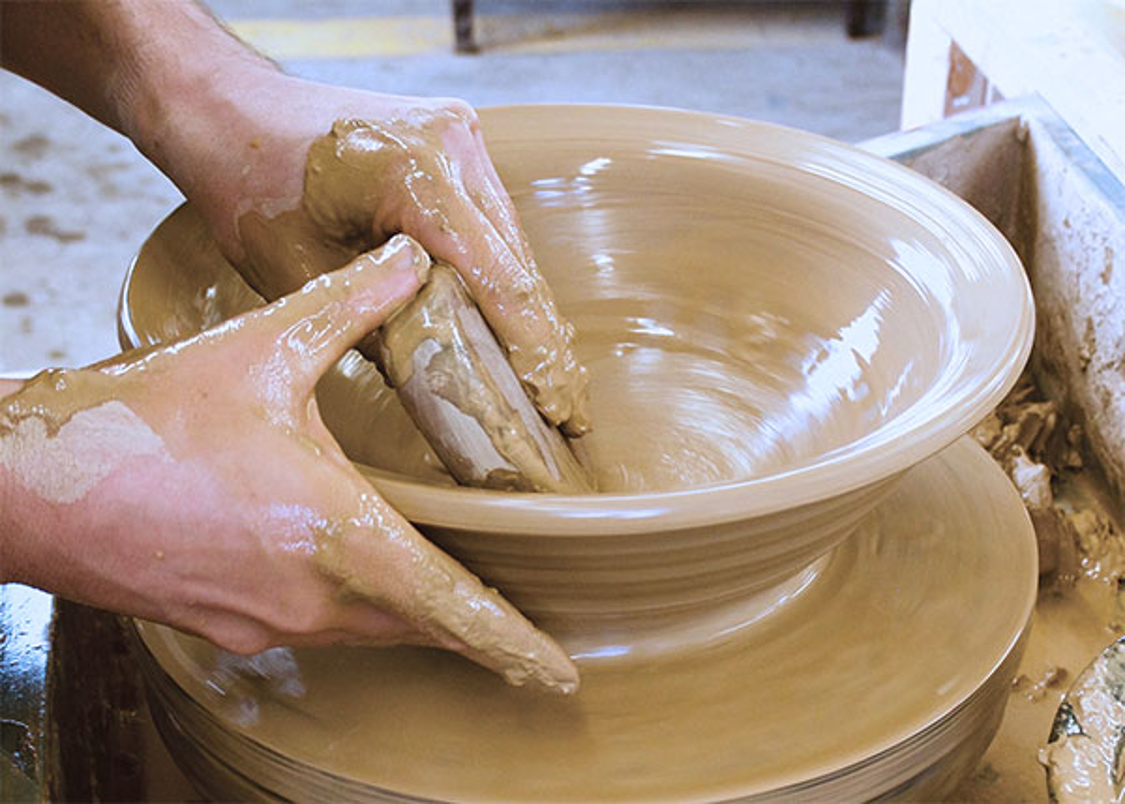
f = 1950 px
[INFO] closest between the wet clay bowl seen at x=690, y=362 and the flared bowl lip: flared bowl lip
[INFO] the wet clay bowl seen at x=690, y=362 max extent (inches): 14
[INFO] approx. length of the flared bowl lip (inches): 12
